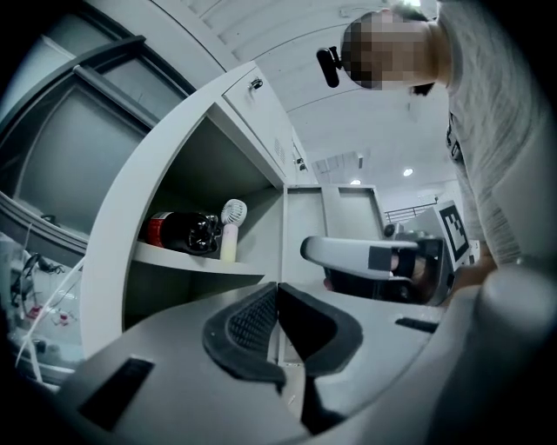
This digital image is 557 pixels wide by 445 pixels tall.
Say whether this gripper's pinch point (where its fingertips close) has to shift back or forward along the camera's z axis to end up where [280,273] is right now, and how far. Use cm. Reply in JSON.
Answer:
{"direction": "forward", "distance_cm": 17.2}

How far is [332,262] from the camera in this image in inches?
3.58

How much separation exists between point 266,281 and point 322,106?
80.39 inches

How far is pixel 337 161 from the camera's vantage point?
3.553m

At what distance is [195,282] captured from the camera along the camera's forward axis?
0.420 meters

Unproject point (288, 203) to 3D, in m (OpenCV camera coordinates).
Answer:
(0.027, -0.046, 0.337)

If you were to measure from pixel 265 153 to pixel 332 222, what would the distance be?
218 mm

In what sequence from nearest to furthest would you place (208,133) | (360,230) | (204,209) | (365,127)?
(208,133) → (360,230) → (204,209) → (365,127)

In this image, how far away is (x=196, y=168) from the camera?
0.309 meters

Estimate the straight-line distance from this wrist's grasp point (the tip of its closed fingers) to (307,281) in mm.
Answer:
173

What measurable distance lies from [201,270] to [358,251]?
0.191m

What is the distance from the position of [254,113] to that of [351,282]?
366 millimetres

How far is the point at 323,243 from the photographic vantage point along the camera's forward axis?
97 mm

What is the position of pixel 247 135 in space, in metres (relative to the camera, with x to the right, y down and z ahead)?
(-0.058, -0.164, 0.220)

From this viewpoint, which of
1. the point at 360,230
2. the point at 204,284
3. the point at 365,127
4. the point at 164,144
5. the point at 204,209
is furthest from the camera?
the point at 365,127

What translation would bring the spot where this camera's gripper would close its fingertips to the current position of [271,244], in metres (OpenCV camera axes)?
(-0.023, 0.005, 0.211)

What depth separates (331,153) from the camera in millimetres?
1756

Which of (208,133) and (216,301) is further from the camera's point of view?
(208,133)

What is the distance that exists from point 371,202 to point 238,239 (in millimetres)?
390

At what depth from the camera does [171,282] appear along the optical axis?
37.4 centimetres

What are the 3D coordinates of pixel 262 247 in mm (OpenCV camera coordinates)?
(-40, 67, 332)

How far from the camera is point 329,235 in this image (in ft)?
0.915

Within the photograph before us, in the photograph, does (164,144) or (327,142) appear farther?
(327,142)

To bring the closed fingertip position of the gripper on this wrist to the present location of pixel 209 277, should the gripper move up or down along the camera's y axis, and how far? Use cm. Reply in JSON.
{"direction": "down", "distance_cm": 13.6}

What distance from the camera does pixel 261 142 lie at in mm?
261

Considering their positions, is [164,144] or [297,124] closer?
[164,144]

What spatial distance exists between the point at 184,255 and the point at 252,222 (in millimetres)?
244
